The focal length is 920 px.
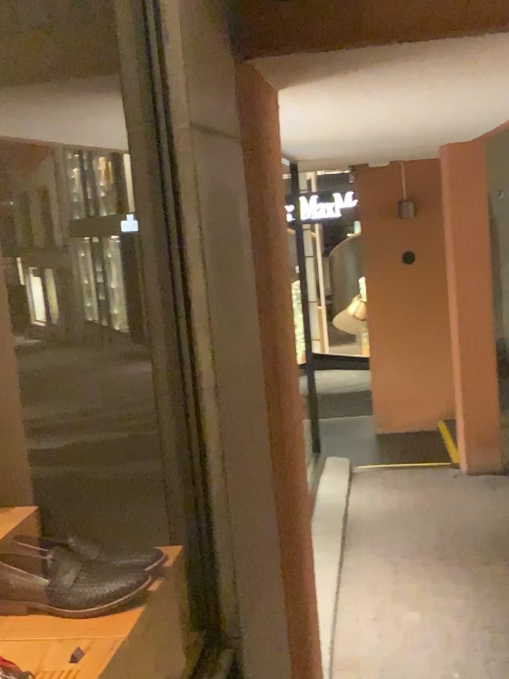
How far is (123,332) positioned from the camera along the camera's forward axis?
177 cm

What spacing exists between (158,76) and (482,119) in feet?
10.3

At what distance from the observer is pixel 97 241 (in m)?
1.75

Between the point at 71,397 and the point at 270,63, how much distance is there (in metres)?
0.97

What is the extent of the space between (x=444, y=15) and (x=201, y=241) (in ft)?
2.78

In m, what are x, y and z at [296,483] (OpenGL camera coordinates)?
(0.12, -0.42, -2.70)

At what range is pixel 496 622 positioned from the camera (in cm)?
402

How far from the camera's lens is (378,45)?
218cm

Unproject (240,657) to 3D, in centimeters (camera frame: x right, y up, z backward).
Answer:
(-3, -65, -190)

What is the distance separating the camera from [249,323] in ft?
6.88

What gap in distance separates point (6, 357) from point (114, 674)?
68 cm

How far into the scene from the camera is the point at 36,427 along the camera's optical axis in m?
1.82

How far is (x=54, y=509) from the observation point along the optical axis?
1836 mm

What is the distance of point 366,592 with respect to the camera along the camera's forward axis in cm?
451

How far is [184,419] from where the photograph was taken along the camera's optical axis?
1.77 m

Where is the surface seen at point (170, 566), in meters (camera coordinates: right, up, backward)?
(-0.16, -0.42, -1.74)
